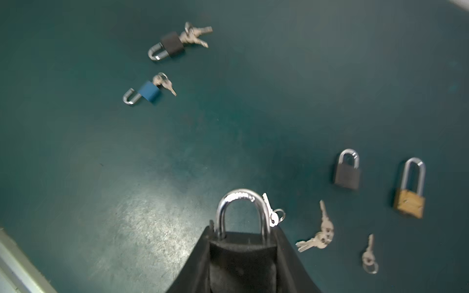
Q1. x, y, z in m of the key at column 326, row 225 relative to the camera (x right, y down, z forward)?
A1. (0.109, 0.103, 0.216)

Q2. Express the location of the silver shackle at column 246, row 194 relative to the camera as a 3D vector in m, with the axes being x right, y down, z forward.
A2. (0.002, 0.025, 0.082)

